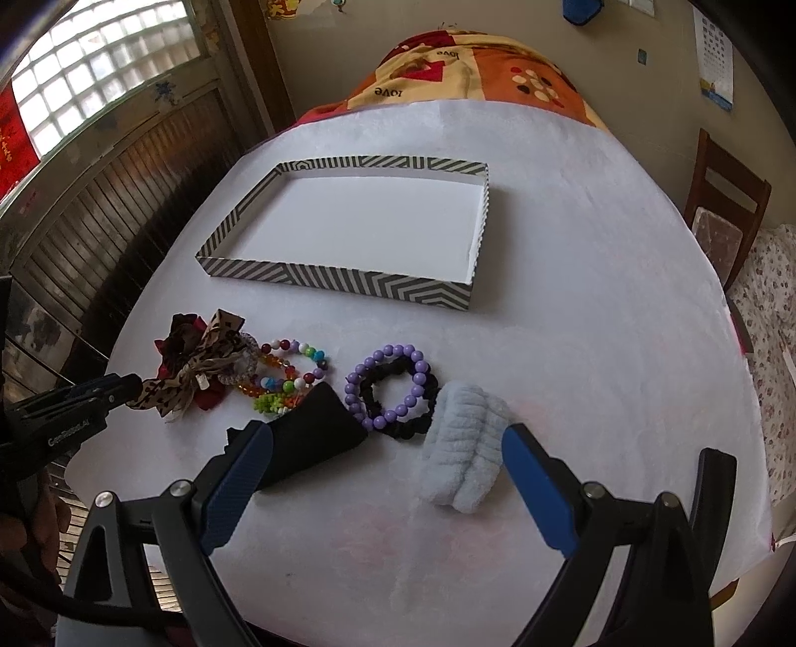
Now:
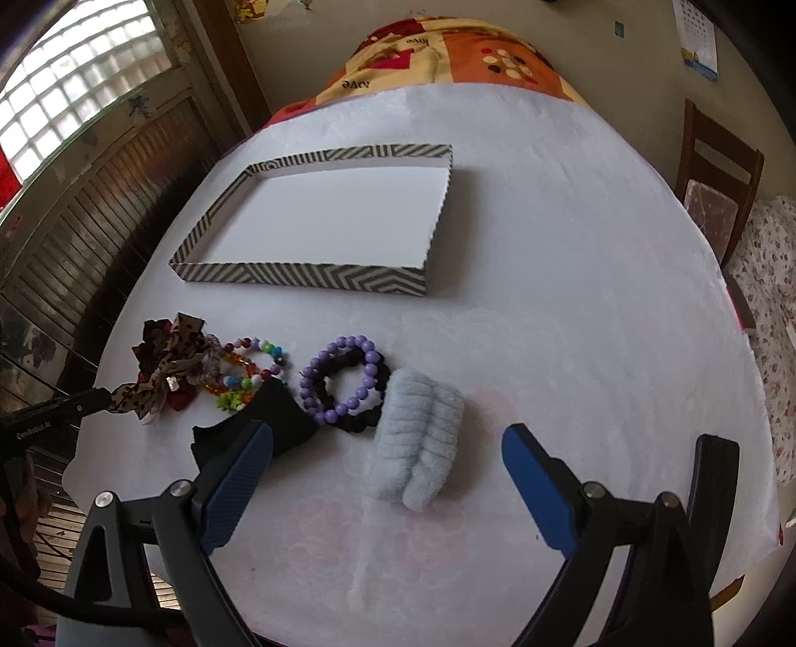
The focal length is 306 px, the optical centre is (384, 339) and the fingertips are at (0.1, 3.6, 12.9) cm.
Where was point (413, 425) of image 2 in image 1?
[469, 433]
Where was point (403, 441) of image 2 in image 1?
[459, 448]
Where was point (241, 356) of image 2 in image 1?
[279, 358]
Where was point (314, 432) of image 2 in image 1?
[364, 437]
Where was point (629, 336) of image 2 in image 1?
[645, 357]
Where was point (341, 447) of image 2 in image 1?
[388, 452]
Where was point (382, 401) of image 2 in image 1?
[432, 409]
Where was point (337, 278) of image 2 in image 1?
[382, 286]
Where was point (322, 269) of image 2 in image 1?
[369, 277]
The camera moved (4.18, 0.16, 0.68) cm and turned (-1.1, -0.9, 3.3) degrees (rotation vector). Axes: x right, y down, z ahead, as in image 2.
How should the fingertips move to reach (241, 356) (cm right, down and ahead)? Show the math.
Match in image 1: (279, 358)
Lens distortion: too large to triangulate
Depth ~ 25.5 cm
Right of the camera ~ -13.0 cm
Down from the camera ~ 1.5 cm
From the fingertips = (right, down, depth) - fingertips = (-13.0, 1.5, 25.5) - (0.1, 3.6, 12.9) = (-13.1, -2.1, 12.6) cm
Would closing now pinch that exact spot? no
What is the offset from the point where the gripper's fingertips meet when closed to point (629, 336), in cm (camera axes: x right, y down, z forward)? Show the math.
Match in image 1: (645, 357)
Lens distortion: too large to triangulate
Depth ~ 20.5 cm
Right of the camera ~ 21.5 cm
Down from the camera ~ -0.3 cm
From the fingertips = (right, down, depth) - fingertips = (21.5, -0.3, 20.5) - (0.1, 3.6, 12.9) = (21.4, -3.9, 7.6) cm
Would closing now pinch that exact spot? no
